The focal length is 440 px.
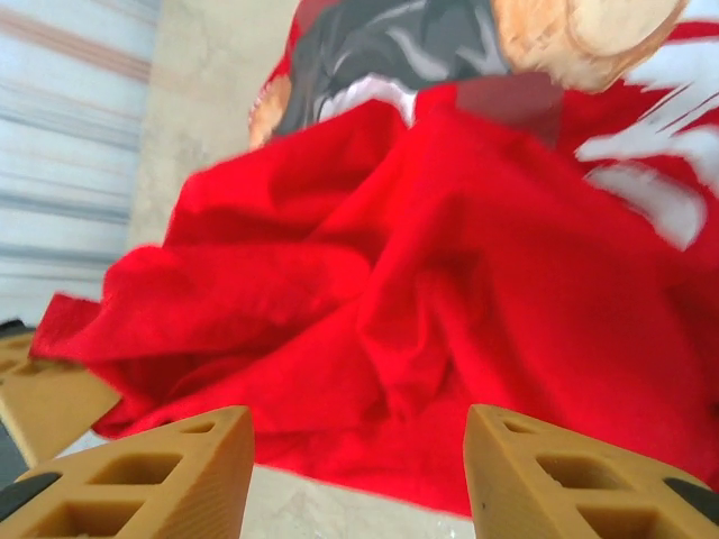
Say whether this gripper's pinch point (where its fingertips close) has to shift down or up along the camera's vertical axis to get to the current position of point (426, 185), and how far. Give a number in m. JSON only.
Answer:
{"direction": "up", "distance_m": 0.059}

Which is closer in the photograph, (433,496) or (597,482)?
(597,482)

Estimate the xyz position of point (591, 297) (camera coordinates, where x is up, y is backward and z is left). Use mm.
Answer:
(-8, -120, -64)

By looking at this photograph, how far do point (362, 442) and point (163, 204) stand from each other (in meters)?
0.463

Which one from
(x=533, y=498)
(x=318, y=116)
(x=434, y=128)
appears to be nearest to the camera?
(x=533, y=498)

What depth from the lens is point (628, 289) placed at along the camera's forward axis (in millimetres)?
116

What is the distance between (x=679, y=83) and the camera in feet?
0.411

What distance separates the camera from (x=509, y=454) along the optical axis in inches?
2.77

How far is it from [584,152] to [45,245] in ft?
2.342

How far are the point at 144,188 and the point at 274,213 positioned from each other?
48.7 cm

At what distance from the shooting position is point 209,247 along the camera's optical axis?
184mm

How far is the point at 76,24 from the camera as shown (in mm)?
609

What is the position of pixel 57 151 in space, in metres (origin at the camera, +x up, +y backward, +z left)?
(0.164, -0.621, 0.424)

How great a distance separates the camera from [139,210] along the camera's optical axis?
23.98 inches

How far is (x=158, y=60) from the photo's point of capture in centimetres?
60.2

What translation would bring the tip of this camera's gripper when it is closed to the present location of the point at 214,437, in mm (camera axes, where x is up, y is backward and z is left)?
(4, 18, 25)

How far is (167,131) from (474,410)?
0.563 meters

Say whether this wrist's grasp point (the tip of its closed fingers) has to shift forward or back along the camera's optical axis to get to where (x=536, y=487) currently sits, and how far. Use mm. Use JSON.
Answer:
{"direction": "back", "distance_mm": 33}

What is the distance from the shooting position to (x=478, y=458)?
0.085 meters

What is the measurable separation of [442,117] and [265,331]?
10.6 cm

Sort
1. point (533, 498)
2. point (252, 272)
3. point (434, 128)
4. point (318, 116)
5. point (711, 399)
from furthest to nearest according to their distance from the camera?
point (318, 116) → point (252, 272) → point (434, 128) → point (711, 399) → point (533, 498)

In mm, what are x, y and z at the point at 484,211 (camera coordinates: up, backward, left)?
(16, -131, -38)

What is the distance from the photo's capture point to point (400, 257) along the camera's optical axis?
5.44 inches

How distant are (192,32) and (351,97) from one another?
389 mm

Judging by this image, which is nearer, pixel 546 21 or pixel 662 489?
pixel 662 489

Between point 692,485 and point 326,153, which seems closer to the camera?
point 692,485

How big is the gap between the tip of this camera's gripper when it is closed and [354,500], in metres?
0.196
